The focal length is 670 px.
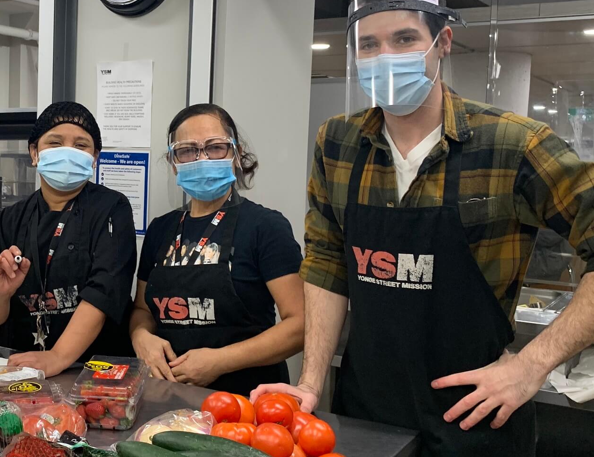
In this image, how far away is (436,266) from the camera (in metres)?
1.49

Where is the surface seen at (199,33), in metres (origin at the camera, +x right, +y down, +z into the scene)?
(-0.35, -0.69, 2.38)

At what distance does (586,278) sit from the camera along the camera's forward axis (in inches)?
55.4

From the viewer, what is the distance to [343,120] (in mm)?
1716

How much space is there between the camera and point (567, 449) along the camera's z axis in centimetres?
308

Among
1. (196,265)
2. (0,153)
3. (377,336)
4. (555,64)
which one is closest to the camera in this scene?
(377,336)

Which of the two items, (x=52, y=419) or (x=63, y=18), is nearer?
(x=52, y=419)

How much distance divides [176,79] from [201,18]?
0.26 meters

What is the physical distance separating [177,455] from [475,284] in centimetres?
73

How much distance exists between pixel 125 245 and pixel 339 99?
2.23 metres

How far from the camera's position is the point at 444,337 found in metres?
1.49

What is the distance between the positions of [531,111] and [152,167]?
96.1 inches

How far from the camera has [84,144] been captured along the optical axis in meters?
2.09

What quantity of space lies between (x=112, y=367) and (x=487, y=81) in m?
3.11

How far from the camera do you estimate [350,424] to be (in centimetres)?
155

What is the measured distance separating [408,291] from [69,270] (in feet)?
3.45

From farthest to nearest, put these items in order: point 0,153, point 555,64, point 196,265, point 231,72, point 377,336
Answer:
point 555,64
point 0,153
point 231,72
point 196,265
point 377,336

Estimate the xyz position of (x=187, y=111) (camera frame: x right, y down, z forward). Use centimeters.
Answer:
(-33, -36, 206)

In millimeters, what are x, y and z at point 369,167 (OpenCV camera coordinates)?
(174, -146, 1610)

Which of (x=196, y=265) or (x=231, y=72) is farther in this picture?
(x=231, y=72)

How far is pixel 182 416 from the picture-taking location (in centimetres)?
133

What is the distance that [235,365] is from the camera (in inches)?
74.3

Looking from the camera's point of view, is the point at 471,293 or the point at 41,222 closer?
the point at 471,293
